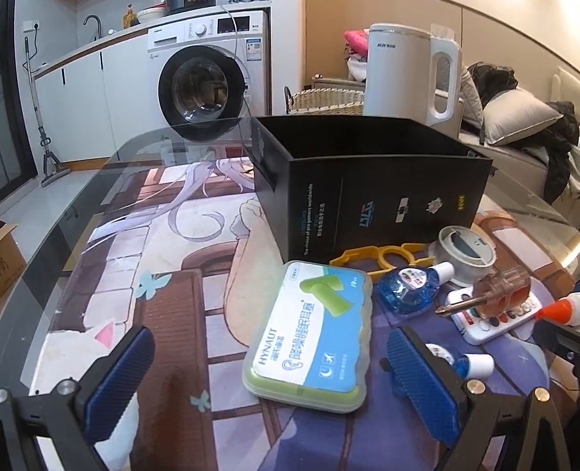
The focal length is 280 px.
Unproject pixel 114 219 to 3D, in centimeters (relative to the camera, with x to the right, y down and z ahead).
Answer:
(-16.7, -1.7, 22.8)

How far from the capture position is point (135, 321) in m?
0.138

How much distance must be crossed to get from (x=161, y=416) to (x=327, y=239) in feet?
0.436

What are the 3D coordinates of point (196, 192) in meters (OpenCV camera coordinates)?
(-0.094, -0.044, 0.268)

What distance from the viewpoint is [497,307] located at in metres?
0.122

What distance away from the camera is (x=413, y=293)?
142mm

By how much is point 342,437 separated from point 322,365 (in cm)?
3.5

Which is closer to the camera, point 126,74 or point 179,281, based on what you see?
point 179,281

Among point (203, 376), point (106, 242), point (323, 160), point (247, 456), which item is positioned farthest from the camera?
point (106, 242)

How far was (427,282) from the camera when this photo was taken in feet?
0.485

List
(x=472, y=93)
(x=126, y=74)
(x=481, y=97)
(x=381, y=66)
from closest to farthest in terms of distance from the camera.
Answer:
(x=381, y=66), (x=472, y=93), (x=481, y=97), (x=126, y=74)

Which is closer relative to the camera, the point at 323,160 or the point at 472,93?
the point at 323,160

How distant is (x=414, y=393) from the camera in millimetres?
81

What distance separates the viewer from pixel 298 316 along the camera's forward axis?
0.416 feet

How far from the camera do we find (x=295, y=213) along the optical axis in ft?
0.495

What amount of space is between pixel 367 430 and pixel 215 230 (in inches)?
6.90

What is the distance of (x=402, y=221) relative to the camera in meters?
0.176

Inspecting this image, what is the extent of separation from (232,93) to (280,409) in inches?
48.12

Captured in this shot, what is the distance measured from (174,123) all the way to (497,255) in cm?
140.9

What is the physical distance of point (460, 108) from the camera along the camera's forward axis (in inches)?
34.60

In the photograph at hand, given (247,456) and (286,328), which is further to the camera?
(286,328)

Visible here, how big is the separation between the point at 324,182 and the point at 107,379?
0.430ft

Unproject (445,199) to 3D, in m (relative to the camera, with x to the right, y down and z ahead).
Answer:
(0.112, -0.026, 0.177)
